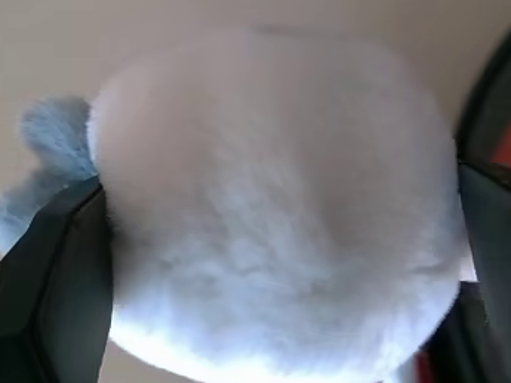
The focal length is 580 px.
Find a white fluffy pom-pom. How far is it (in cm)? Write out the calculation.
Position in the image: (277, 209)
Endpoints: (203, 381), (262, 28)
Size in the image = √((262 - 203)² + (381 - 28)²) = 358 px
True size ≈ 7.3 cm
Depth = focal length × true size / size in the image = 580 × 7.3 / 358 = 11.8 cm
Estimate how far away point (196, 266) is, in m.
0.112
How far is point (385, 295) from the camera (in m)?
0.110
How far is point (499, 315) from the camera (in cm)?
10.0
